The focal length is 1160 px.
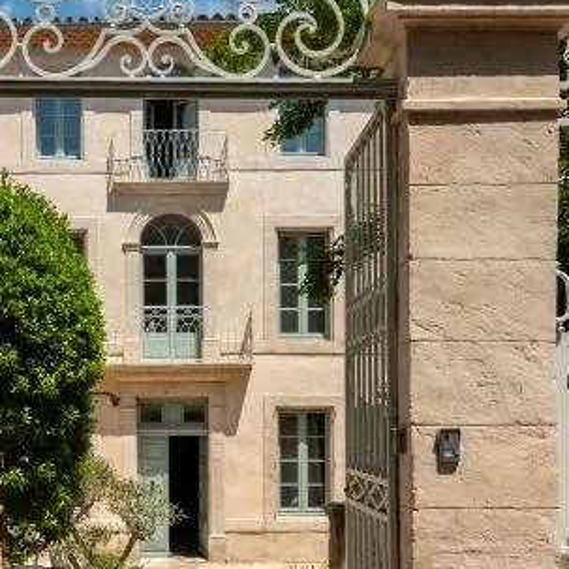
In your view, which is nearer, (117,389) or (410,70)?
(410,70)

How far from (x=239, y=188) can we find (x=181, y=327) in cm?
263

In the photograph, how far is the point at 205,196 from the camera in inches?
791

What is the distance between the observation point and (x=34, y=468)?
1454 cm

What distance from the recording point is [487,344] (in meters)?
5.40

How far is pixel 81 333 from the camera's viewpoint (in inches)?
600

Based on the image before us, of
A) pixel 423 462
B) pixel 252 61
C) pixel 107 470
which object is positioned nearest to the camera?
pixel 423 462

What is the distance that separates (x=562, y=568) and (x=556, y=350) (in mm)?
1018

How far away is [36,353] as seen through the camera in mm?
14782

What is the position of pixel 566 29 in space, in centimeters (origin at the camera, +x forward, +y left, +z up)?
(543, -129, 118)

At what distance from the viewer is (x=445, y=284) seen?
17.7 feet

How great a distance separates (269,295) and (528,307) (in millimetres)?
14881

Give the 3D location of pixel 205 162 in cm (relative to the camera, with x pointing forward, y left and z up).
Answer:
(2014, 138, 213)

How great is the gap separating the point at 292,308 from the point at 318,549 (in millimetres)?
4098

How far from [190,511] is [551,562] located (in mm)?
15551

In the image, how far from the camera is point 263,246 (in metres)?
20.2

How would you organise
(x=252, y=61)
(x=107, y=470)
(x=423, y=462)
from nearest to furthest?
(x=423, y=462) → (x=252, y=61) → (x=107, y=470)

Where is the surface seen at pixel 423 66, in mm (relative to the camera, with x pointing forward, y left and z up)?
(5404, -641, 1010)

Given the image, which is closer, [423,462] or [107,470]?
[423,462]

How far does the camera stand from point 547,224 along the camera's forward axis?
5.45 m

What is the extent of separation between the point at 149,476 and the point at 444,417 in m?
15.2

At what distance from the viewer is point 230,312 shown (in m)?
20.1

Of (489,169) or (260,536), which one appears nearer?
(489,169)
